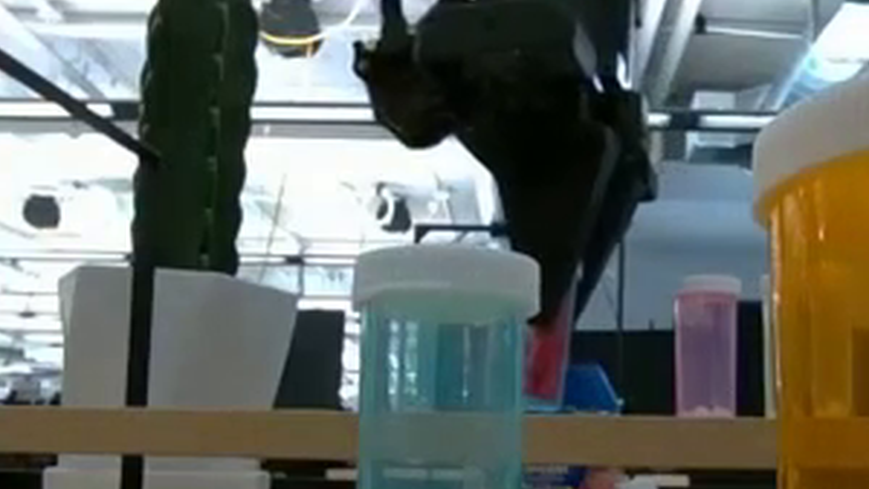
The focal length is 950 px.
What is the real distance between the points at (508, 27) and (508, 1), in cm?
0.9
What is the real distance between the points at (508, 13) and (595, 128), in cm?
5.4
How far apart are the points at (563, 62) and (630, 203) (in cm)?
12.1
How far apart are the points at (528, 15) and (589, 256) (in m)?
0.12
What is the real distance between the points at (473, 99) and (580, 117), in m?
0.08
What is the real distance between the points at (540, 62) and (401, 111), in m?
0.11
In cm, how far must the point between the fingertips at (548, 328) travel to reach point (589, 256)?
3.9
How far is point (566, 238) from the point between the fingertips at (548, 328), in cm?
4.3
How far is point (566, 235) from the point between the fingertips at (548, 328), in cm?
4.4
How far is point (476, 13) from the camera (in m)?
0.30
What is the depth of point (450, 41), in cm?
30.5
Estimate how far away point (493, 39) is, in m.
0.30
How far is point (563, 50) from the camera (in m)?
0.29
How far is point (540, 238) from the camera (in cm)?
36.1
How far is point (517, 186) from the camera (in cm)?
36.2
